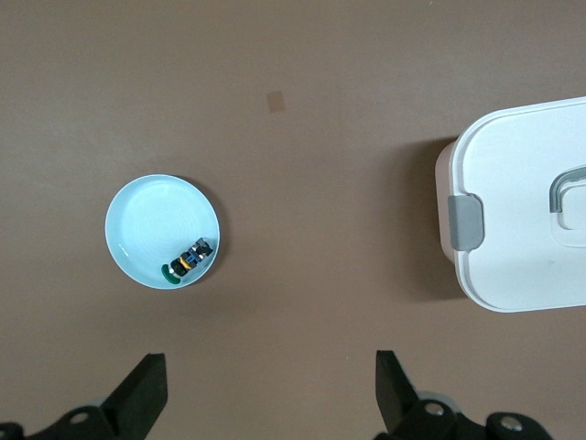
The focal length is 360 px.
Measure how far pixel (424,74) and pixel (265,280) are from each other. (in centimeters) Tell me briefly.
=> Around 39.9 centimetres.
Where along the depth axis is pixel (506,170), counting from the camera? (in centimeters) Tell me briefly.
=> Roughly 39.4 centimetres.
Estimate how far from the lens pixel (193,422) is. (in centimeters) Tell me briefly.
=> 62.7 centimetres, roughly.
